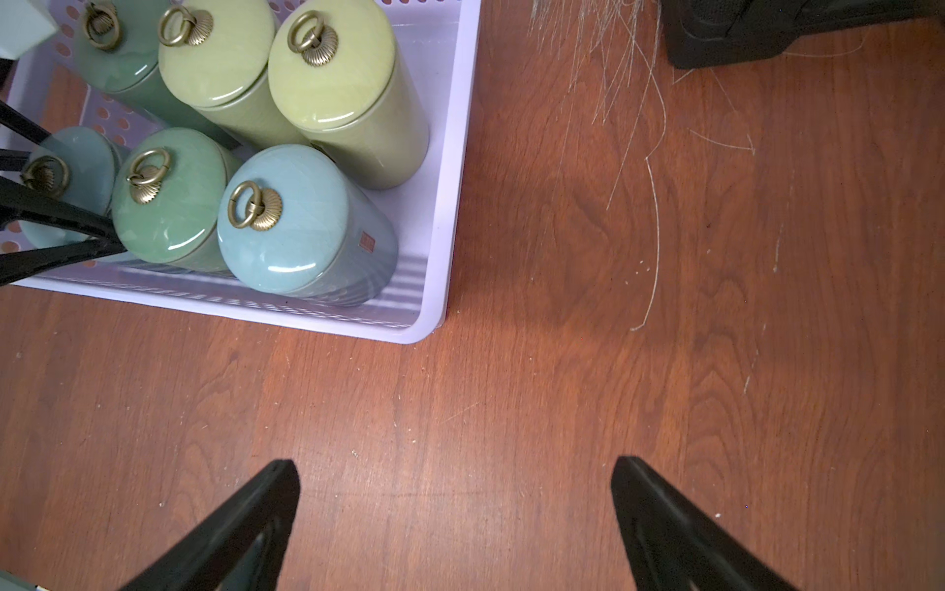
Question: If the yellow-green canister at column 214, row 35 stays put, does the gripper need to shift left to align with it?
Answer: yes

Question: Say left or right: where is the tea canister at column 339, row 77 relative to the gripper in the picture?
Answer: left

Question: in this photo, which way does the green canister at column 175, row 173 have to slide to end up at the tea canister at column 339, row 77: right or left?
Answer: right

